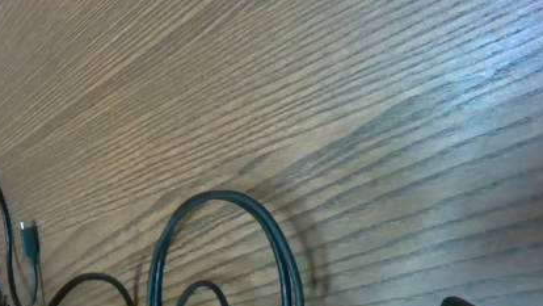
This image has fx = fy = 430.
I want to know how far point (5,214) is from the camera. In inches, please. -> 15.1
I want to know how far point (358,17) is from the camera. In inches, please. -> 8.4
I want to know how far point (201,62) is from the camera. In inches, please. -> 10.3
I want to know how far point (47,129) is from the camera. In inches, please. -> 13.5
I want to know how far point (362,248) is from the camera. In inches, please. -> 8.6
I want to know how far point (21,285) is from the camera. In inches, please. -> 14.9
